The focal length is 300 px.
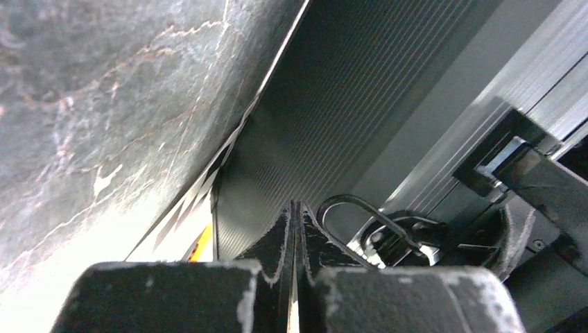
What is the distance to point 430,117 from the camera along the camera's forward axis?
0.120 m

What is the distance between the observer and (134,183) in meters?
0.106

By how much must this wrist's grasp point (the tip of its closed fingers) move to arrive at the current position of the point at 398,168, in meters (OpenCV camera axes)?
(0.044, -0.018, -0.022)

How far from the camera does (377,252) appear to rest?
14.2 centimetres

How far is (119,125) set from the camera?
0.074m

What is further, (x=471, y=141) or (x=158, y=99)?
(x=471, y=141)

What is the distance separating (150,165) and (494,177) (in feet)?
0.452

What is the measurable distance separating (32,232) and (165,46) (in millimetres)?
51

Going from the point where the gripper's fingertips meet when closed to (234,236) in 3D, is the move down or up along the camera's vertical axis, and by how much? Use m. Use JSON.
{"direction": "down", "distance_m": 0.039}

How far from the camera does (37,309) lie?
8.6cm

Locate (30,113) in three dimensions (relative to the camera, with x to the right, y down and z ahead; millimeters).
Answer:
(-41, -8, 46)

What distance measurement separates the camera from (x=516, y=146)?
0.118 m

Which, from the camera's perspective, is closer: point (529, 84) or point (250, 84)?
point (529, 84)

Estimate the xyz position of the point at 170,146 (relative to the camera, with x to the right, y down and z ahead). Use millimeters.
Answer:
(-53, -9, 123)

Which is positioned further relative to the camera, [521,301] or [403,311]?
[521,301]

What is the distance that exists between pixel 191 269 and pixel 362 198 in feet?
0.360

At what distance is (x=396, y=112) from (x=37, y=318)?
0.149 m

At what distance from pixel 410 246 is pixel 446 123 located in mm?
60

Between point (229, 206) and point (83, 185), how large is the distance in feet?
0.649

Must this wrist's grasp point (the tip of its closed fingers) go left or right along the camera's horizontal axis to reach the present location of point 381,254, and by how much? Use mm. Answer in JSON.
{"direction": "right", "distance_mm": 42}

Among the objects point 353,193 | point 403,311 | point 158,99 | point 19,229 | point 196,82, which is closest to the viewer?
point 403,311

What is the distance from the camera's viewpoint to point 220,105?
16.7 centimetres

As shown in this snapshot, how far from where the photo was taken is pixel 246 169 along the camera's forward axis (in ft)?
0.830

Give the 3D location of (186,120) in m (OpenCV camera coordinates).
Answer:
(-0.046, -0.020, 0.124)

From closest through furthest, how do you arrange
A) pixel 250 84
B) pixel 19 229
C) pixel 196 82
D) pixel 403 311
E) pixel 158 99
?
1. pixel 403 311
2. pixel 19 229
3. pixel 158 99
4. pixel 196 82
5. pixel 250 84

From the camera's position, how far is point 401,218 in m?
0.137

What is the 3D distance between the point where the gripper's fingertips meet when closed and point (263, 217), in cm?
7.5
